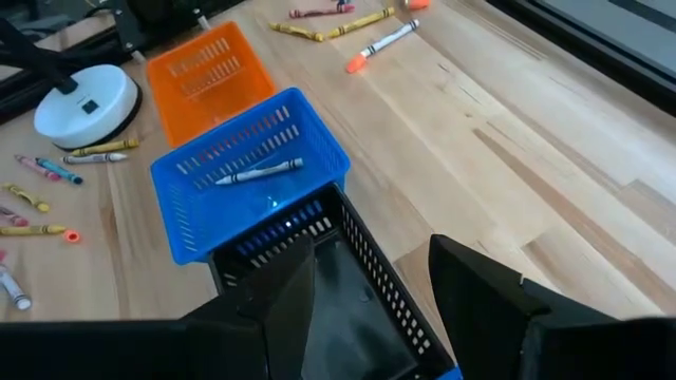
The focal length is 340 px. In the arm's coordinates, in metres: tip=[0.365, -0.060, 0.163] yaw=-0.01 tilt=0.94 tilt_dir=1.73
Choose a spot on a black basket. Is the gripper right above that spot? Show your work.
Black basket: at (372, 339)
Where the gripper would land: (408, 333)
Offset right in the image ≈ -0.028 m
Offset up in the image ≈ 0.000 m
Image right, in the arm's axes = (cos(yaw), sin(yaw)) = (cos(-0.01), sin(-0.01)) = (1.000, -0.010)
Image up, in the arm's axes = (-sin(yaw), cos(yaw)) = (0.010, 1.000)
Move = offset right × image right + offset up × image up = -0.028 × (1.000, -0.010) + 0.000 × (0.010, 1.000) = (-0.028, 0.000) m
Goal = tip + move = (0.365, -0.060) + (-0.028, 0.000) = (0.337, -0.060) m
Distance to move = √((-0.028)² + 0.000²) = 0.028 m
Lined up (within 0.02 m)? 0.028 ≥ 0.02, so no
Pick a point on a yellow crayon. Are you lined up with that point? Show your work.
Yellow crayon: at (374, 17)
Where the gripper would land: (408, 333)
Offset right in the image ≈ -0.007 m
Offset up in the image ≈ 0.378 m
Image right, in the arm's axes = (cos(yaw), sin(yaw)) = (cos(-0.01), sin(-0.01)) = (1.000, -0.010)
Image up, in the arm's axes = (-sin(yaw), cos(yaw)) = (0.010, 1.000)
Move = offset right × image right + offset up × image up = -0.007 × (1.000, -0.010) + 0.378 × (0.010, 1.000) = (-0.003, 0.378) m
Goal = tip + move = (0.365, -0.060) + (-0.003, 0.378) = (0.362, 0.318) m
Distance to move = √((-0.003)² + 0.378²) = 0.378 m
Lined up (within 0.02 m)? 0.378 ≥ 0.02, so no
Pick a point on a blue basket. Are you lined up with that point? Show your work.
Blue basket: at (278, 133)
Where the gripper would land: (408, 333)
Offset right in the image ≈ -0.111 m
Offset up in the image ≈ 0.190 m
Image right, in the arm's axes = (cos(yaw), sin(yaw)) = (cos(-0.01), sin(-0.01)) = (1.000, -0.010)
Image up, in the arm's axes = (-sin(yaw), cos(yaw)) = (0.010, 1.000)
Move = offset right × image right + offset up × image up = -0.111 × (1.000, -0.010) + 0.190 × (0.010, 1.000) = (-0.109, 0.191) m
Goal = tip + move = (0.365, -0.060) + (-0.109, 0.191) = (0.256, 0.131) m
Distance to move = √((-0.109)² + 0.191²) = 0.220 m
Lined up (within 0.02 m)? 0.220 ≥ 0.02, so no
